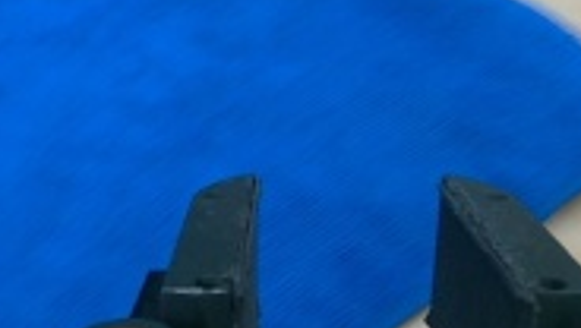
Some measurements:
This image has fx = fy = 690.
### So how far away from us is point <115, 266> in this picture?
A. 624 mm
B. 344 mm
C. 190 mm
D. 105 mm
C

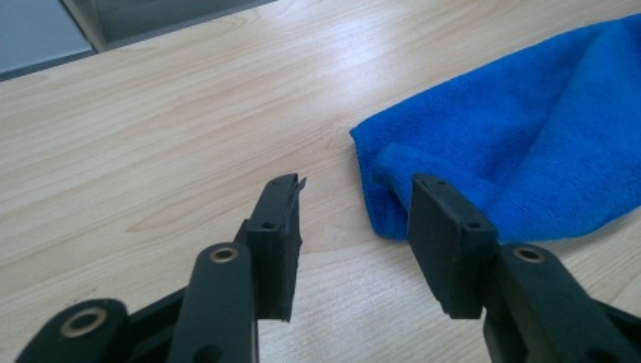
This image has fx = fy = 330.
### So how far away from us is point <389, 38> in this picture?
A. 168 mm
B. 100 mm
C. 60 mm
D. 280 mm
D

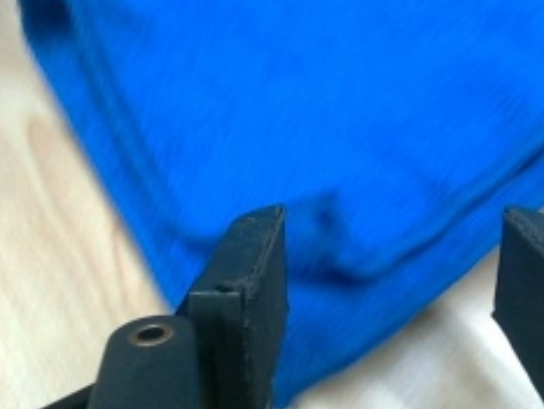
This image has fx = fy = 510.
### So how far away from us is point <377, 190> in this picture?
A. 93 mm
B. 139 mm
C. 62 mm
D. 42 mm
B

